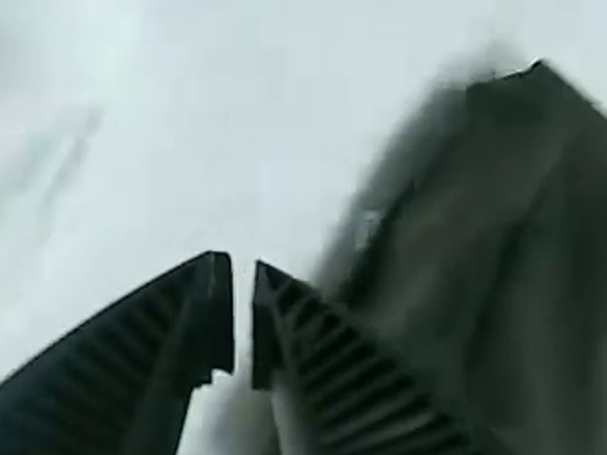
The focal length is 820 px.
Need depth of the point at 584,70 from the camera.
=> About 32.3cm
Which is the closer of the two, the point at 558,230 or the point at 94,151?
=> The point at 94,151
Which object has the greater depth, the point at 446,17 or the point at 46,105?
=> The point at 446,17
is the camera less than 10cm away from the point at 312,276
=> Nope
